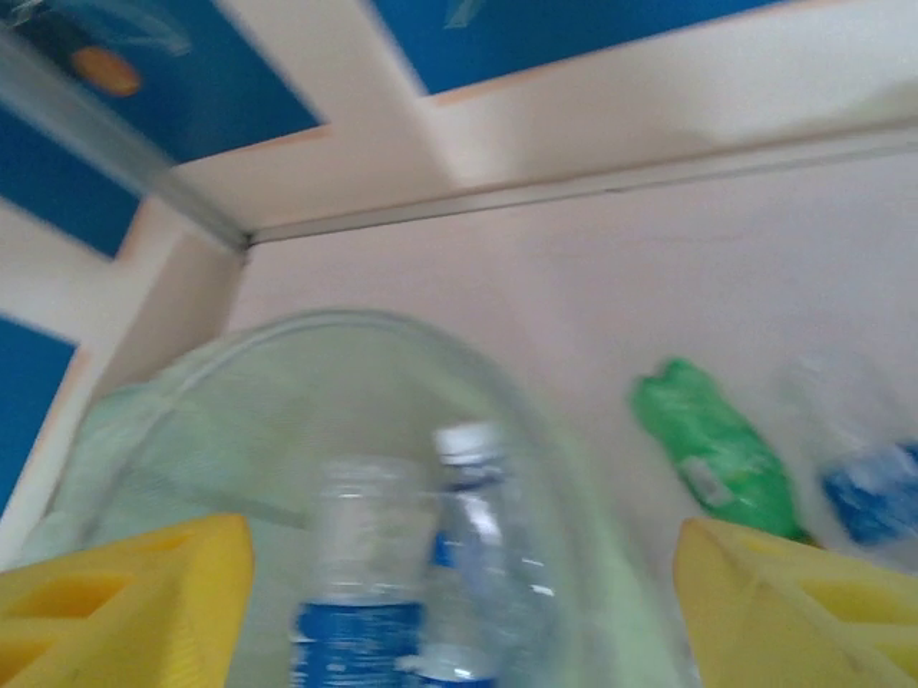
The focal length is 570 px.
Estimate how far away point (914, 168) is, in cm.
44.4
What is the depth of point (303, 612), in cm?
27.4
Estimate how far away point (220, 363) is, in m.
0.284
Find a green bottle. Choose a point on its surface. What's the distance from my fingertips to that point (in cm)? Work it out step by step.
Where the fingertips would meet: at (464, 545), depth: about 9.4 cm
Green bottle: at (717, 452), depth: about 37.0 cm
Forward = object depth - fingertip depth = 37.0 - 9.4 = 27.6 cm
Right of the fingertips: about 17.1 cm
Down from the fingertips: about 3.8 cm
Distance = sqrt(forward^2 + right^2 + down^2) = sqrt(27.6^2 + 17.1^2 + 3.8^2) = 32.7 cm
